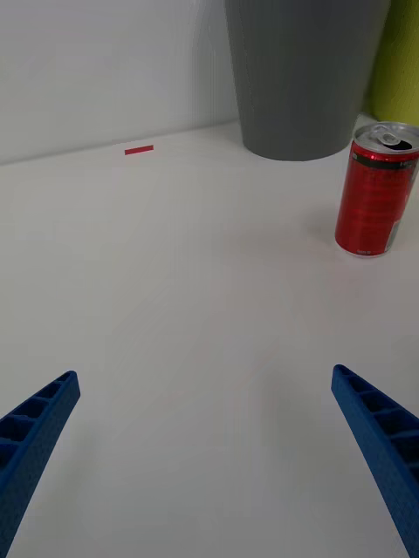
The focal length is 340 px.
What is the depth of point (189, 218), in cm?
38.2
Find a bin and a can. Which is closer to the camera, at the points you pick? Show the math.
Bin: at (301, 78), depth ≈ 37.7 cm
Can: at (375, 193), depth ≈ 26.4 cm
Compare the depths: 26.4 < 37.7
Closer: can
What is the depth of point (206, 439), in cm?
19.8
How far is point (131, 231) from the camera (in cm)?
37.5
